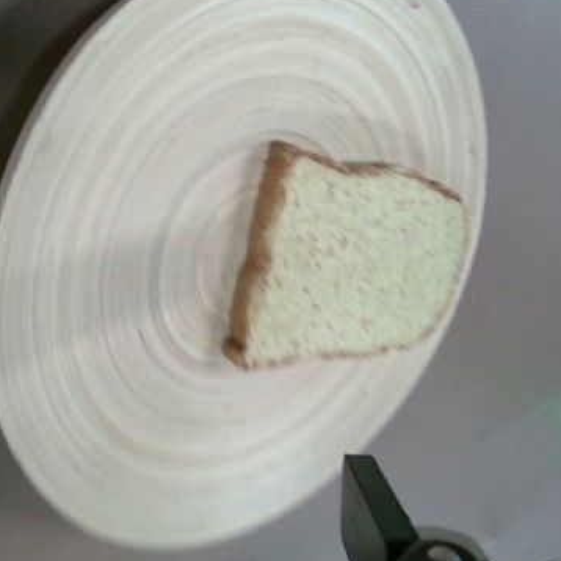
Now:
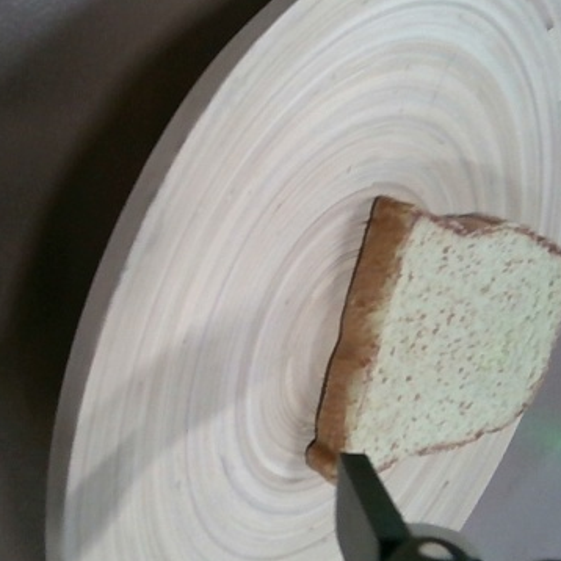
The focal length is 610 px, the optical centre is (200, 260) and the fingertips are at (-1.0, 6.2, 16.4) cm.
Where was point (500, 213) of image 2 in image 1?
[405, 163]
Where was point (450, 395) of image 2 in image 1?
[350, 310]
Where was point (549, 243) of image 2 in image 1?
[442, 188]
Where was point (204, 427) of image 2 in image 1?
[120, 304]
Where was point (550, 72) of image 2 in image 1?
[428, 44]
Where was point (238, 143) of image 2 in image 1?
[115, 87]
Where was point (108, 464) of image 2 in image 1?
[26, 319]
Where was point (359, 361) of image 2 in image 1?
[257, 269]
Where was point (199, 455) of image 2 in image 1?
[117, 326]
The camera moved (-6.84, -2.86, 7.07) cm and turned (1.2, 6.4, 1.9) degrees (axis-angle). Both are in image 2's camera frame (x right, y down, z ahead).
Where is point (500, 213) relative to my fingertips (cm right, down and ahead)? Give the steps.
In image 1: (405, 163)
Lens distortion: small
Corrected for the turn = (405, 163) rotated by (-1.2, -6.4, -1.9) degrees = (328, 173)
Disparity in x = 328 - 500 = -172 px
Pixels from centre = 328 - 200 = 128 px
Depth = (focal length * move right - pixels from centre * move ahead) / disparity = (610 * (-6.84) - 128 * 7.07) / (-172) = (-4172.4 - 904.96) / (-172) = -5077.36 / (-172) = 29.5 cm
Right of the camera = (x - centre x) * depth / focal length = (500 - 200) * 29.5 / 610 = 14.5 cm
Down from the camera = (y - centre y) * depth / focal length = (213 - 260) * 29.5 / 610 = -2.3 cm
Offset = (right, down, depth) - fingertips = (14.5, -2.3, 29.5) - (-1.0, 6.2, 16.4) = (15.5, -8.5, 13.1) cm
Would closing now pinch that exact spot? no
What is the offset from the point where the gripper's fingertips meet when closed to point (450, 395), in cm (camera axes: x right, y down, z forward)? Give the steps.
In image 1: (350, 310)
Lens distortion: small
Corrected for the turn = (350, 310) rotated by (-1.2, -6.4, -1.9) degrees = (281, 318)
Disparity in x = 281 - 450 = -169 px
Pixels from centre = 281 - 200 = 81 px
Depth = (focal length * move right - pixels from centre * move ahead) / disparity = (610 * (-6.84) - 81 * 7.07) / (-169) = (-4172.4 - 572.67) / (-169) = -4745.07 / (-169) = 28.1 cm
Right of the camera ~ 11.6 cm
Down from the camera ~ 6.3 cm
Offset = (right, down, depth) - fingertips = (11.6, 6.3, 28.1) - (-1.0, 6.2, 16.4) = (12.6, 0.1, 11.7) cm
Would closing now pinch that exact spot? no
